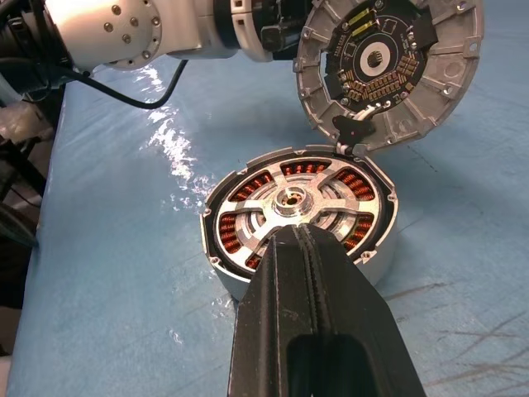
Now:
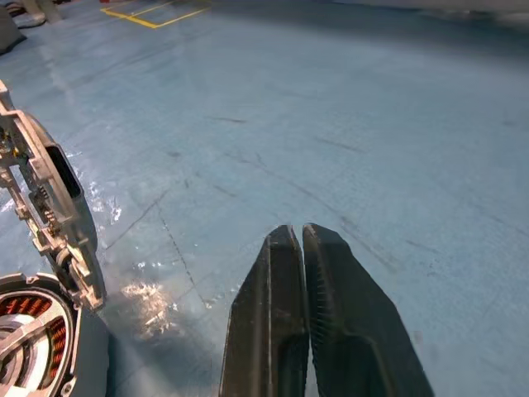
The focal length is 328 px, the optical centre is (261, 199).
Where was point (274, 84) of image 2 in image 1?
hidden
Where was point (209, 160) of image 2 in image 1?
hidden
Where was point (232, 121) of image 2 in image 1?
hidden
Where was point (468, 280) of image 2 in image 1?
out of view
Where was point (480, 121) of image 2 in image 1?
out of view
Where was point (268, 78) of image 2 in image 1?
hidden
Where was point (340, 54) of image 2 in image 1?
out of view
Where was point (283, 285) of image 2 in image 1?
on the gripper
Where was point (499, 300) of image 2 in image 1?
out of view
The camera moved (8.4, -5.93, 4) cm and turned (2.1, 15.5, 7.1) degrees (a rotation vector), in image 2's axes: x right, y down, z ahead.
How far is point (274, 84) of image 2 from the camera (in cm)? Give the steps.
In image 1: hidden, so can't triangulate
Depth by eye ≈ 33.9 cm
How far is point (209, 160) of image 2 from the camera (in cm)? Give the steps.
In image 1: hidden, so can't triangulate
Depth by eye ≈ 25.4 cm
